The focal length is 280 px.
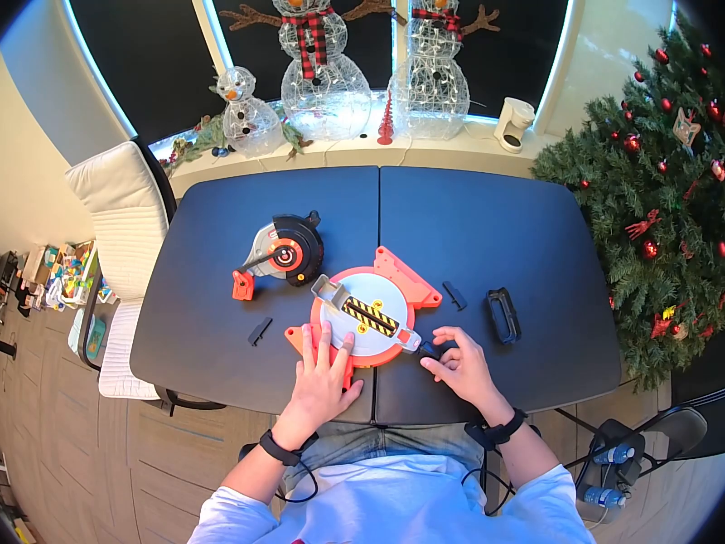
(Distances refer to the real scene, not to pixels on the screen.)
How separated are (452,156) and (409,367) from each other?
3.499 feet

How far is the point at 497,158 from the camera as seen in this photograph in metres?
1.10

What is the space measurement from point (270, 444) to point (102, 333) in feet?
4.63

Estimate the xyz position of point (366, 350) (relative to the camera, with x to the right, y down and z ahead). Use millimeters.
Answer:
(7, 127, 441)

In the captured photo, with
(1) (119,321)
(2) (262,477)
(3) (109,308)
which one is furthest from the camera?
(3) (109,308)

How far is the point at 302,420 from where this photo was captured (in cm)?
35.0

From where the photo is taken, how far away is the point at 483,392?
0.37 meters

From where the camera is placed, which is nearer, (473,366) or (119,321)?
(473,366)

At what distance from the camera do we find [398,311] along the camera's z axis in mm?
469

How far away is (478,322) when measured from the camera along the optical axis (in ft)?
1.62

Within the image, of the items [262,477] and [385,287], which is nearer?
[262,477]

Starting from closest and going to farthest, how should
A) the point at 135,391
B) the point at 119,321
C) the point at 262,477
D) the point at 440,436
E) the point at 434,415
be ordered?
1. the point at 262,477
2. the point at 434,415
3. the point at 440,436
4. the point at 135,391
5. the point at 119,321

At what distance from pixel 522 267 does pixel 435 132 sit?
3.139 ft

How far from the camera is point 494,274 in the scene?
0.52 m

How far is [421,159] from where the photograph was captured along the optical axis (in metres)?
1.21

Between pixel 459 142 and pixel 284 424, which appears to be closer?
pixel 284 424

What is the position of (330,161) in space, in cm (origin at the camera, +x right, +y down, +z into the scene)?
(-14.8, -52.4, 124.1)

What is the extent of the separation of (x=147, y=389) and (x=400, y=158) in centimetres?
140.6

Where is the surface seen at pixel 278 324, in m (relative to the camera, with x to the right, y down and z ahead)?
(-0.159, 0.100, 0.509)

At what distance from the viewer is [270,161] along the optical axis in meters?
1.25

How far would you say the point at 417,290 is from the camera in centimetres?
48.6

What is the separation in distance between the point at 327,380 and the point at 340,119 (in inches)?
45.32

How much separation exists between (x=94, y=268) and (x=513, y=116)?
7.674 feet
